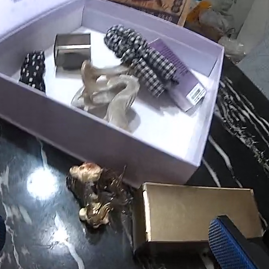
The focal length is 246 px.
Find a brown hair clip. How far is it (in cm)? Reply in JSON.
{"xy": [94, 193], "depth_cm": 16.7}
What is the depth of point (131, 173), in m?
0.198
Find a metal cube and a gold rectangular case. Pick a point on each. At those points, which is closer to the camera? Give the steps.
Metal cube: at (72, 53), depth ≈ 26.6 cm
Gold rectangular case: at (194, 221), depth ≈ 15.5 cm
Comparison: 15.5 < 26.6
Closer: gold rectangular case
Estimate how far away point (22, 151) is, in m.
0.215
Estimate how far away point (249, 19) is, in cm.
136.9
